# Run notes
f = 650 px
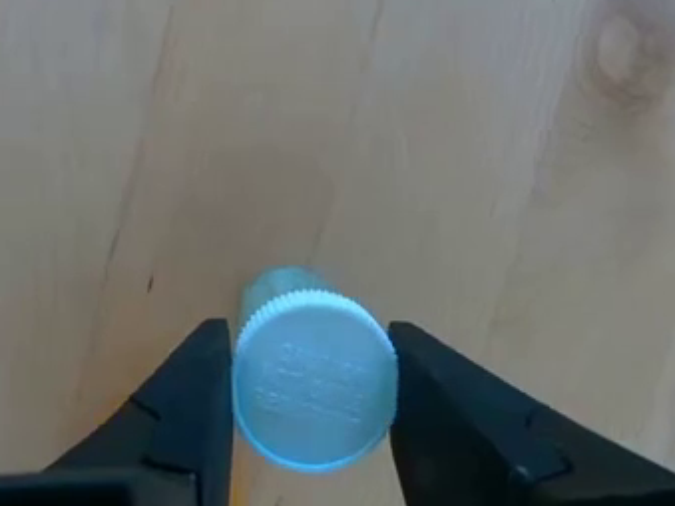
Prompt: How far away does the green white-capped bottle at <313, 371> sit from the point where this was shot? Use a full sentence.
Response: The camera is separated from the green white-capped bottle at <313, 371> by 9.4cm.

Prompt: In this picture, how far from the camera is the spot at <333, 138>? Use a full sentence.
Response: The camera sees the spot at <333, 138> at a depth of 15.6cm.

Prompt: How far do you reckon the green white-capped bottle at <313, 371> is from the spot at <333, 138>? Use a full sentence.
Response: The green white-capped bottle at <313, 371> and the spot at <333, 138> are 7.6cm apart.

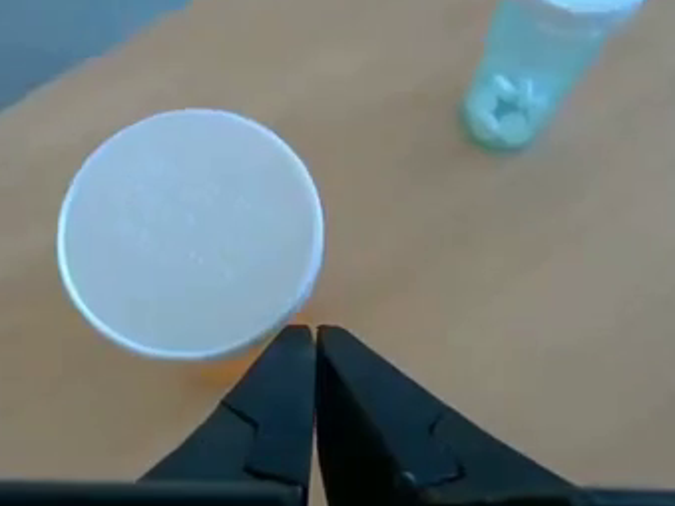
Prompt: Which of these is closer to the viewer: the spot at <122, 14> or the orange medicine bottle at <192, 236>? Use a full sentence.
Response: Comparing how far the spot at <122, 14> and the orange medicine bottle at <192, 236> are from the camera, the nearer is the orange medicine bottle at <192, 236>.

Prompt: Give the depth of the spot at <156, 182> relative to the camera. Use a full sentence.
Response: In this image, the depth of the spot at <156, 182> is roughly 11.1cm.

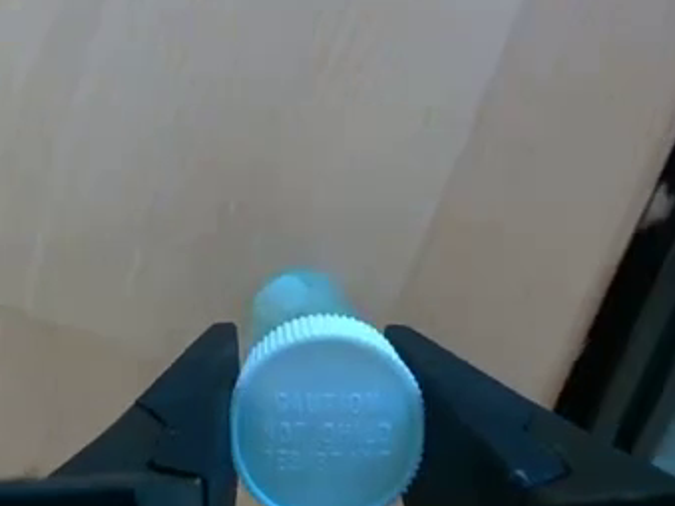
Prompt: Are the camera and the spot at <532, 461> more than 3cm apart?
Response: Yep.

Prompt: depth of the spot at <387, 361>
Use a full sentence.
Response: Along the camera's viewing axis, the spot at <387, 361> is 8.2cm out.

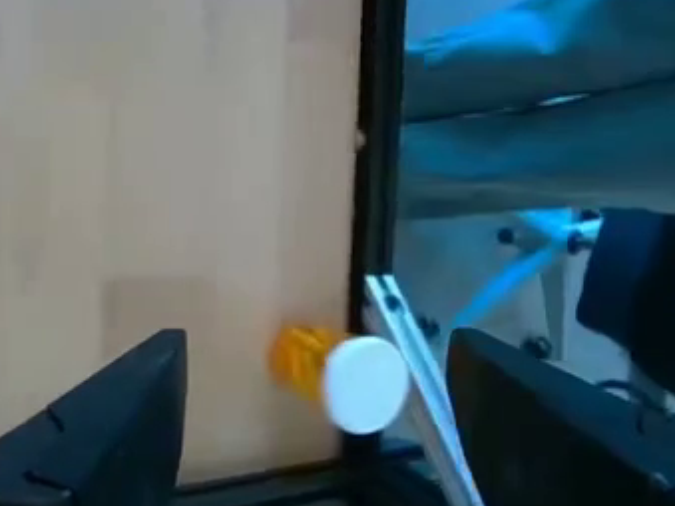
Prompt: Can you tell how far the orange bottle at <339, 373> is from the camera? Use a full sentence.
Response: From where the picture was taken, the orange bottle at <339, 373> is about 29.9cm away.

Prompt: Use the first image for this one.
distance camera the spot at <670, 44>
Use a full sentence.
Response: Along the camera's viewing axis, the spot at <670, 44> is 16.9cm out.

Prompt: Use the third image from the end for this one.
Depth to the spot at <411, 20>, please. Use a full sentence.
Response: The depth at the spot at <411, 20> is 19.9cm.

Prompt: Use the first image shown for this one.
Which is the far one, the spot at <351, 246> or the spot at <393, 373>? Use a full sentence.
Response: Between the spot at <351, 246> and the spot at <393, 373>, the one lying at greater depth is the spot at <351, 246>.

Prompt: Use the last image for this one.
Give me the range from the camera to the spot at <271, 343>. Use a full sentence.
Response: In camera coordinates, the spot at <271, 343> has a depth of 35.6cm.

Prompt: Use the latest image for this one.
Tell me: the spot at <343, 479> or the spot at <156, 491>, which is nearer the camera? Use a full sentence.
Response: From the camera's viewpoint, the closer of the spot at <343, 479> and the spot at <156, 491> is the spot at <156, 491>.

